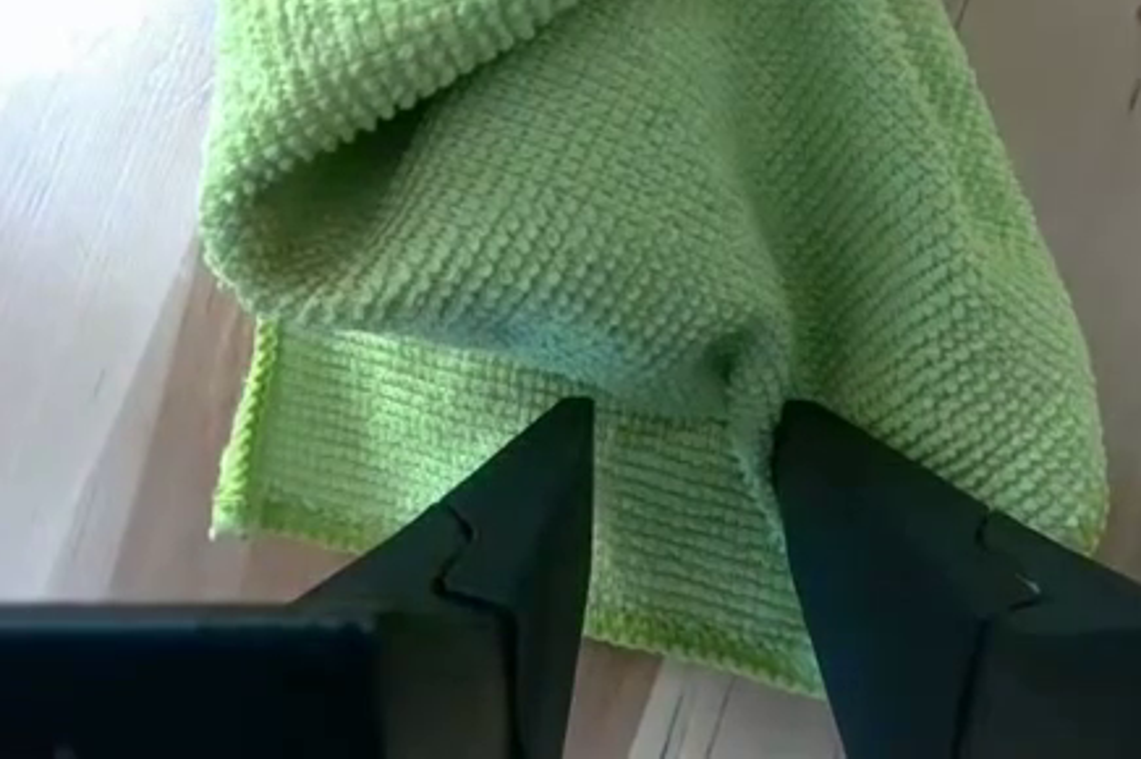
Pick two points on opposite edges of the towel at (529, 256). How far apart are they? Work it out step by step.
Physical size ~ 9.4 cm
Opposite edges: (208, 256), (1050, 256)
Size in the image = 1050 - 208 = 842 px
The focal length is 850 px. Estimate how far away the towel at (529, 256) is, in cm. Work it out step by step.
Depth = focal length * physical size / size in the image = 850 * 9.4 / 842 = 9.5 cm
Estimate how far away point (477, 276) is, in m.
0.089
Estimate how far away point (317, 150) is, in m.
0.089
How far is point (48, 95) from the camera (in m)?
0.128
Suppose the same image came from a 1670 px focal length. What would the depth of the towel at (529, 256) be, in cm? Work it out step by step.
Depth = focal length * physical size / size in the image = 1670 * 9.4 / 842 = 18.6 cm
